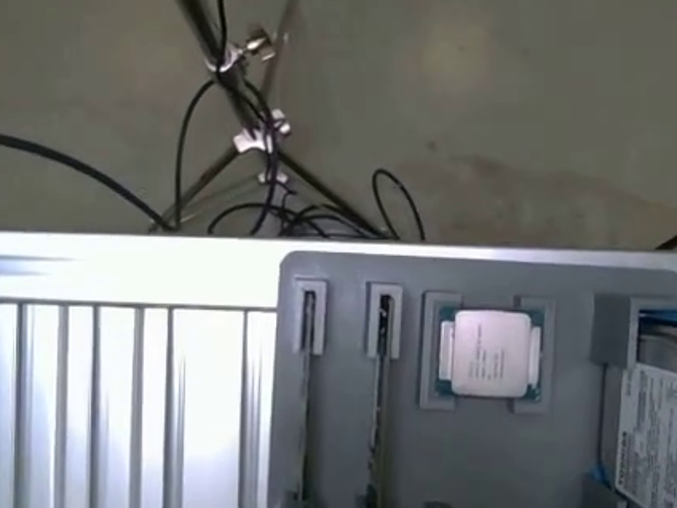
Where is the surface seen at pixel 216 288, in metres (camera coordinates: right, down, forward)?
(-0.063, 0.018, 0.323)

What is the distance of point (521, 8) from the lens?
1.222m

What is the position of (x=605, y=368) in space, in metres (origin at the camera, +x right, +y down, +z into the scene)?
(0.134, 0.057, 0.317)

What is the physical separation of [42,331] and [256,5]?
3.303ft

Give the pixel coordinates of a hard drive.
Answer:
(676, 446)

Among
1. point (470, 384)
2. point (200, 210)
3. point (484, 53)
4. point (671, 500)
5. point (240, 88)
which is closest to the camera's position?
point (671, 500)

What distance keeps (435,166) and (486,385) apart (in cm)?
92.8

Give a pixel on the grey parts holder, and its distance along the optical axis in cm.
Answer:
(554,291), 32.2 cm

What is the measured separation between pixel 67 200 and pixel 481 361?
1.044 m

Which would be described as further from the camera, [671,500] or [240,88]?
[240,88]

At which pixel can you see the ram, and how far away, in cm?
(376, 419), 31.1 cm

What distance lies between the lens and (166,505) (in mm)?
317

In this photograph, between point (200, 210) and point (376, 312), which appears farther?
point (200, 210)

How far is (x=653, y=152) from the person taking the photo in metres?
1.225

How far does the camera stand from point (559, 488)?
1.049 ft

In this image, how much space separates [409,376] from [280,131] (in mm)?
545

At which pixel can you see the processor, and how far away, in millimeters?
(490, 355), 307 millimeters

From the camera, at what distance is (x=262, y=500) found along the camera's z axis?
32.0cm

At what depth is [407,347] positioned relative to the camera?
0.317 metres

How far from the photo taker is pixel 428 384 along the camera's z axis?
12.22 inches

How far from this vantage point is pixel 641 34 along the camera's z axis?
1235mm
